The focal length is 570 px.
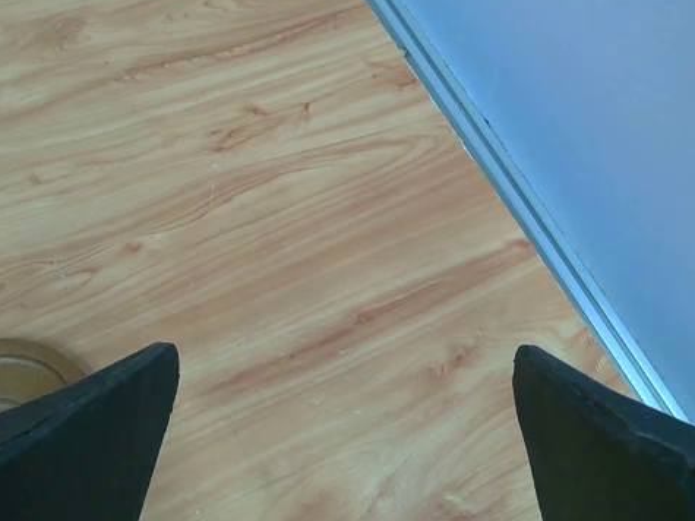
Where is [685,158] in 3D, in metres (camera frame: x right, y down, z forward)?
(0.215, -0.065, 0.355)

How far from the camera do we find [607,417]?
93 mm

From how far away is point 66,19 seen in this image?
450 mm

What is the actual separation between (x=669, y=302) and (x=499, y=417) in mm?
158

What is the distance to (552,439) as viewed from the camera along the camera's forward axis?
0.387ft

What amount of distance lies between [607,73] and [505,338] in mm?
194

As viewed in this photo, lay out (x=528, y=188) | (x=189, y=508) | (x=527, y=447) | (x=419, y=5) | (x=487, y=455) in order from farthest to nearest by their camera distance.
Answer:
(x=419, y=5) → (x=528, y=188) → (x=487, y=455) → (x=189, y=508) → (x=527, y=447)

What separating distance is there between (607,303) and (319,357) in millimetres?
237

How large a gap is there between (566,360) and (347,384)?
158 millimetres

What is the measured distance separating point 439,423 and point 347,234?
14.5cm

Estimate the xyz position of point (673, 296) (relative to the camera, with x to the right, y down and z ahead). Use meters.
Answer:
(0.237, 0.026, 0.401)

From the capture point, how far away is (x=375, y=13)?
0.50m

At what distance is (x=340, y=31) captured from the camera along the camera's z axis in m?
0.49

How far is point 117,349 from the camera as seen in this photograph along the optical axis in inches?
13.88

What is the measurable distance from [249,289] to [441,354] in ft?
0.45

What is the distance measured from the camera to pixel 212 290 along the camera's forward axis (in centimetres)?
37.8

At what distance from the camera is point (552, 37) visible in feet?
1.36

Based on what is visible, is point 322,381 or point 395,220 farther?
point 395,220

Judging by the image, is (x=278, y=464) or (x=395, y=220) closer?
(x=278, y=464)

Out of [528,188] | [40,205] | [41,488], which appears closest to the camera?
[41,488]

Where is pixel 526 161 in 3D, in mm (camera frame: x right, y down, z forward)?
(152, -84, 482)

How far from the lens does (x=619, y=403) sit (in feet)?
0.33

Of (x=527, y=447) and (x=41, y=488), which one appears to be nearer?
(x=41, y=488)
